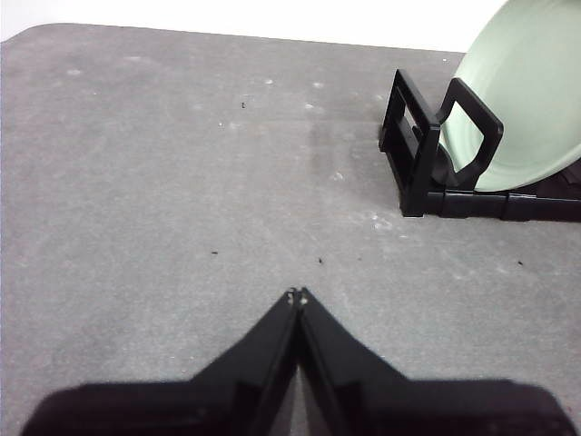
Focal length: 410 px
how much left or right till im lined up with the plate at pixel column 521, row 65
19.5 cm to the right
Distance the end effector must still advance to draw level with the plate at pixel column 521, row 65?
26.9 cm
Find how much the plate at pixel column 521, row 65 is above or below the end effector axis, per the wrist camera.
7.0 cm up
